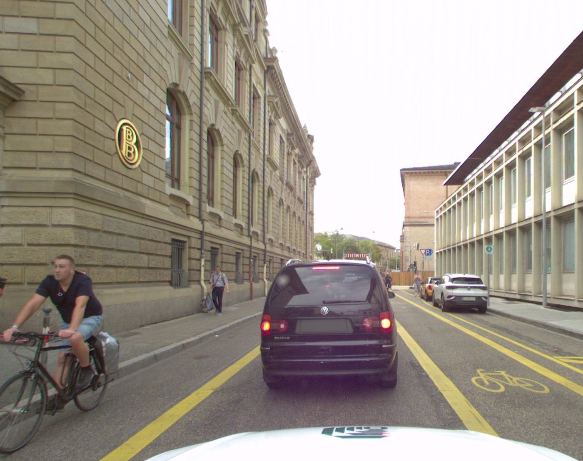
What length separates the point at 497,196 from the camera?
23.9 meters

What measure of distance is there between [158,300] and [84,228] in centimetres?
350

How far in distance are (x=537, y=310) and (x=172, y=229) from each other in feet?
45.0

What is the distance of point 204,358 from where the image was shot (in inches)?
311

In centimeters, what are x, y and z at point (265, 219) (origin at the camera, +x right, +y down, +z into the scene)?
(-154, -66, 2675)

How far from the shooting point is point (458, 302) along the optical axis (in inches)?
603

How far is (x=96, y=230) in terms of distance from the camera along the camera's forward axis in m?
9.85

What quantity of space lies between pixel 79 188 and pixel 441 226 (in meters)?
37.8

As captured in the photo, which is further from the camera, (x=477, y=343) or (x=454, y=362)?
(x=477, y=343)

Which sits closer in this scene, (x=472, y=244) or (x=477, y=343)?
(x=477, y=343)

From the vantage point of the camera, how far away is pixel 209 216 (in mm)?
17428

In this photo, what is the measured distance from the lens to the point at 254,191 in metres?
25.9

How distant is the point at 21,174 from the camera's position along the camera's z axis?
368 inches

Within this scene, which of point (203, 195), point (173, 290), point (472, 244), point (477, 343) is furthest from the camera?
point (472, 244)

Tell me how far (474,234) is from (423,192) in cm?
3487

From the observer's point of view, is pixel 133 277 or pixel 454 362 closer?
pixel 454 362

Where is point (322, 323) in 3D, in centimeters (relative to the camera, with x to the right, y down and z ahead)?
(38, 110, 476)

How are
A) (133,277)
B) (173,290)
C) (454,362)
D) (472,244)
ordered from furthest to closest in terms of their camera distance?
(472,244), (173,290), (133,277), (454,362)

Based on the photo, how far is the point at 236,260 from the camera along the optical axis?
69.5 feet

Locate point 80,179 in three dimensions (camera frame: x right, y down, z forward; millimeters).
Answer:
(-4375, -1002, 9447)

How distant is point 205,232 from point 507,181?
55.4ft

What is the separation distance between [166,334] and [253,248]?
44.6 ft

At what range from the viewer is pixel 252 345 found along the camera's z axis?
916 centimetres
